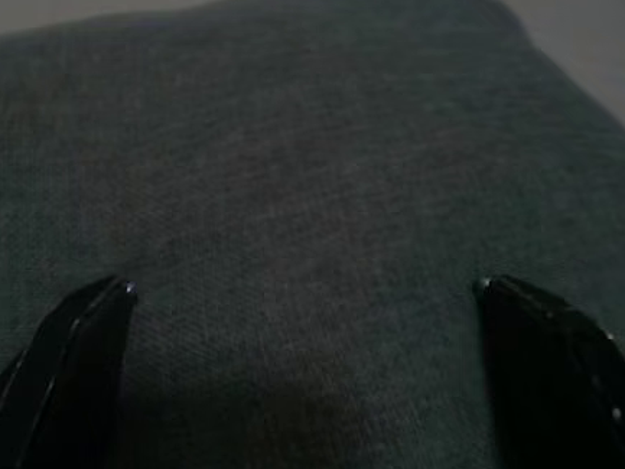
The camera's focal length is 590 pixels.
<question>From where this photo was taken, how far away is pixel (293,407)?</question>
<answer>Roughly 3.7 inches</answer>
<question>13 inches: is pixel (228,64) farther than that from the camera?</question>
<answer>No</answer>
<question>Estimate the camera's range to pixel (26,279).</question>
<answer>Roughly 4.0 inches</answer>
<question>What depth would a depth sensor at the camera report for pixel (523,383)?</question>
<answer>Roughly 3.6 inches</answer>
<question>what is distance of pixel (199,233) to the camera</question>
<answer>Roughly 4.3 inches</answer>
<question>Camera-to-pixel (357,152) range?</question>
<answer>Roughly 4.8 inches</answer>
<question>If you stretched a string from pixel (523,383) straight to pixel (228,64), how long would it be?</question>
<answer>Roughly 3.7 inches</answer>
